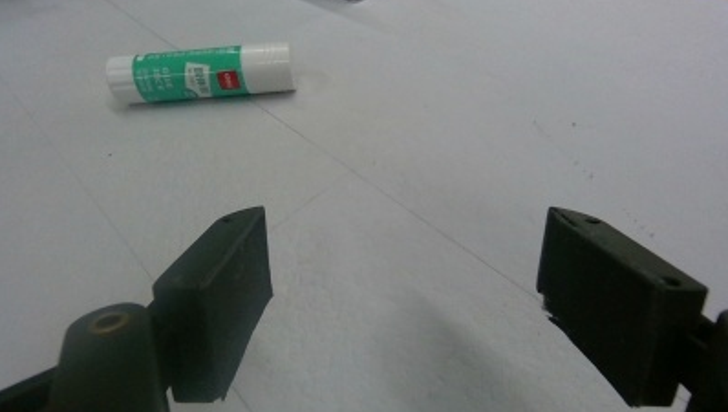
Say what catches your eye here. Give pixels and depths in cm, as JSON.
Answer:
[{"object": "glue stick", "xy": [200, 72], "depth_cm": 20.6}]

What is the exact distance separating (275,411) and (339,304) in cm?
3.9

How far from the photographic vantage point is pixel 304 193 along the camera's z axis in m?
0.177

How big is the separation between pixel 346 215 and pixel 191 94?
0.117m

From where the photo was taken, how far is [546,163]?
182mm

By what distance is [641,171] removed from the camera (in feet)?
0.580

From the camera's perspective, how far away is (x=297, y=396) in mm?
124

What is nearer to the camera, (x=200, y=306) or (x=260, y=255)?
(x=200, y=306)

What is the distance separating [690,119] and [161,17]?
0.342 metres

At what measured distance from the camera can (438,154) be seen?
0.616 feet

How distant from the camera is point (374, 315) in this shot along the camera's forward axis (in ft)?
0.456

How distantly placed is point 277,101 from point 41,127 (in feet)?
0.425

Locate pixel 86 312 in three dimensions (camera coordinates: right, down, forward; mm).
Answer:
(-102, 39, 146)

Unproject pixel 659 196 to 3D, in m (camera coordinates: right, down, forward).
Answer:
(0.126, -0.004, 0.167)

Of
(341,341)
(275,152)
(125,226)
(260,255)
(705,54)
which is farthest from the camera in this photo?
(705,54)

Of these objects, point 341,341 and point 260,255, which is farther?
point 341,341

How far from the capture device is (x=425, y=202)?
0.170 metres

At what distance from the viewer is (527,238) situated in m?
0.156
